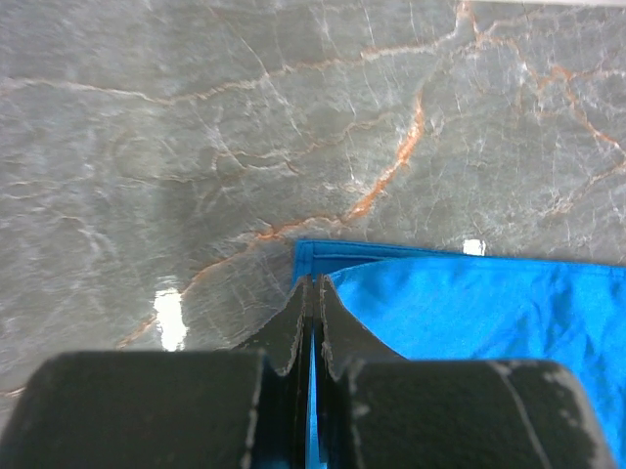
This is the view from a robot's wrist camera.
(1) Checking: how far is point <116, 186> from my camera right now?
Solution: Around 167 millimetres.
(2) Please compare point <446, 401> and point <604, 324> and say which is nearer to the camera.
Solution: That's point <446, 401>.
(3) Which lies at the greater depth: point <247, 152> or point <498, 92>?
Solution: Point <498, 92> is further away.
